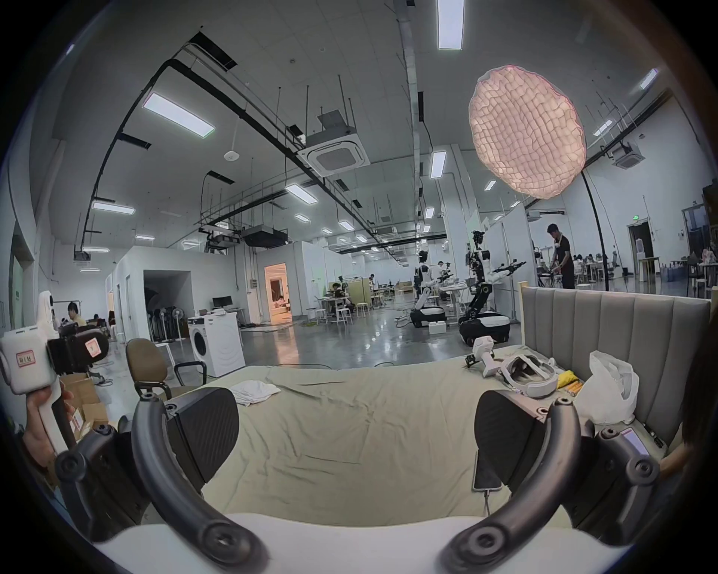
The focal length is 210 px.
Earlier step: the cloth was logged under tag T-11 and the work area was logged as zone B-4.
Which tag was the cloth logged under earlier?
Tag T-11
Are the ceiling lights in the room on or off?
On
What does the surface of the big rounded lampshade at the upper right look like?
It has a wrinkled, grid-like texture of small uneven cells.
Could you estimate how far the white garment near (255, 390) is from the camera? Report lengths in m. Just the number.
0.931
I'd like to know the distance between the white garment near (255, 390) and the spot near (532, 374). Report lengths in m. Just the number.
1.297
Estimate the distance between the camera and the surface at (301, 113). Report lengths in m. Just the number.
3.675
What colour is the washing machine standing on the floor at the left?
The washing machine is white.
